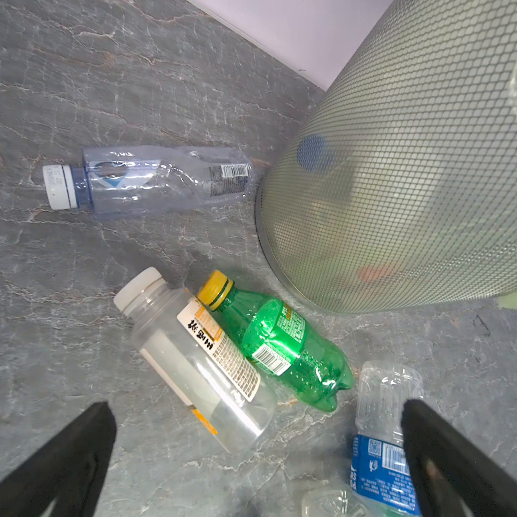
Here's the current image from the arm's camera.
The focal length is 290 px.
The breadth of the green bottle is about 5 cm.
The white cap at <61, 191> and the green bottle at <270, 332> sit about 20 cm from each other.
Judging from the image, the green bottle is about 15 cm long.
